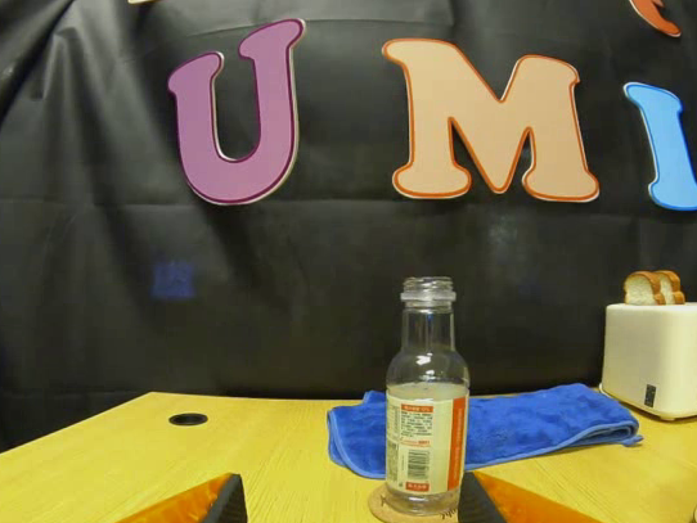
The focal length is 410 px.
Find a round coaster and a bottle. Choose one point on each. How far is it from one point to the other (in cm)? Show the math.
Round coaster: at (417, 522), depth ≈ 25.6 cm
Bottle: at (428, 377), depth ≈ 25.6 cm
Offset in the image plane ≈ 12.6 cm
Depth offset = 25.6 − 25.6 = 0.0 cm
Distance = √(offset in the image plane² + depth offset²) = √(12.6² + 0.0²) = 12.6 cm
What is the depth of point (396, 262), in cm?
56.8
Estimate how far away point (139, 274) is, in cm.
58.4
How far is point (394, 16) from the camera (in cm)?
53.3
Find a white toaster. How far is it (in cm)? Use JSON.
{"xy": [668, 342], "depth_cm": 38.5}
